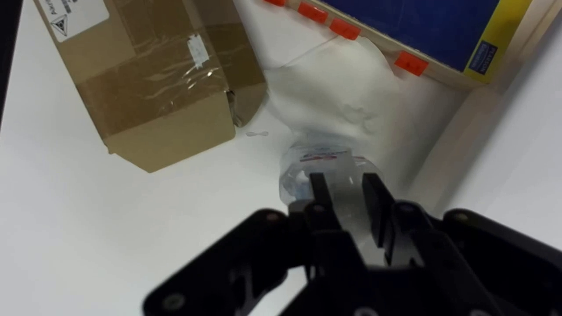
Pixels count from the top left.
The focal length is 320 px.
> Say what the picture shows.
A black robotic gripper is at a clear plastic-looking item on a white surface, near a brown cardboard box and a blue panel with a yellow strip.
> Is pixel (x=367, y=25) or is pixel (x=543, y=231) the farther one from the camera? Tell me briefly.
The more distant is pixel (x=367, y=25).
> Could you estimate how far pixel (x=70, y=17) is from the camera? Tell me briefly.
Around 254 mm.
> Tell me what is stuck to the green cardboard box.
The cardboard box is brown, with tape and white labels on it.
> The point at (x=333, y=91) from pixel (x=55, y=135), distance? Tell me briefly.
Looks like 277 mm.
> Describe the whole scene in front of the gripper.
A black gripper reaches in from the bottom toward a clear, shiny plastic-looking item on a white surface. A brown cardboard box with tape and labels is at the upper left, and at the upper right is a dark blue panel with a yellow strip and a pale edge with red-orange tabs. Some whitish translucent material lies between them.
> Of the two, the point at (x=333, y=91) and pixel (x=545, y=152), which one is farther back? Tell me briefly.
The point at (x=333, y=91) is more distant.
